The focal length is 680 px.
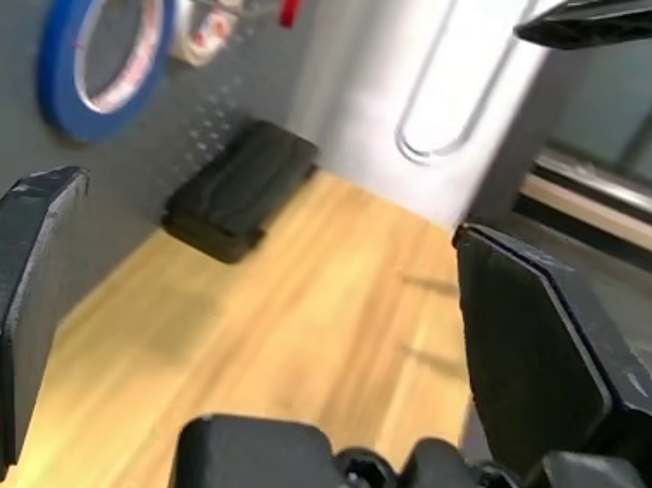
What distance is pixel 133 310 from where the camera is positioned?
52.2cm

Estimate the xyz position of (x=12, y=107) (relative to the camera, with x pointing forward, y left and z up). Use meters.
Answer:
(0.304, 0.149, 0.065)

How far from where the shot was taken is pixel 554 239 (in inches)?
75.74

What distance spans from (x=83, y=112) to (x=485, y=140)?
818 mm

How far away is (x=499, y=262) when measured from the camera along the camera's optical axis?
114 mm

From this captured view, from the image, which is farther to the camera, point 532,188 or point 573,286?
point 532,188

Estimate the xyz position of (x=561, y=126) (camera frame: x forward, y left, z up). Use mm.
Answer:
(1956, -643, 329)

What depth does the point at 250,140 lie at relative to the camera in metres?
0.698

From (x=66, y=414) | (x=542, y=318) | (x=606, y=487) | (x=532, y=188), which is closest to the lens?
(x=606, y=487)

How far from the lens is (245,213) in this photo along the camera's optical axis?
1.964 ft

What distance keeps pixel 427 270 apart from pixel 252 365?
9.12 inches

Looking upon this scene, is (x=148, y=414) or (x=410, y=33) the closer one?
(x=148, y=414)

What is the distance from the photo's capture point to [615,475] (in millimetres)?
73

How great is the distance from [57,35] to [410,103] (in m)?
0.766

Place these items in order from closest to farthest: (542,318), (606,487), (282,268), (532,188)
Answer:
(606,487), (542,318), (282,268), (532,188)

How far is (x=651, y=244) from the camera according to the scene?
74.07 inches

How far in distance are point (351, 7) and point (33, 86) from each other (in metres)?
0.708

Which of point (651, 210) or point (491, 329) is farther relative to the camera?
point (651, 210)

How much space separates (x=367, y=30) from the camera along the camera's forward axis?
3.147 feet

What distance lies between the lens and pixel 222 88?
57.3cm

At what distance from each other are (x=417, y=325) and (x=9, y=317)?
1.802 feet

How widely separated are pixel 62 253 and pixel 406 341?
0.505 metres

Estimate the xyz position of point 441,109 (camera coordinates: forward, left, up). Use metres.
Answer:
(1.020, -0.166, 0.200)
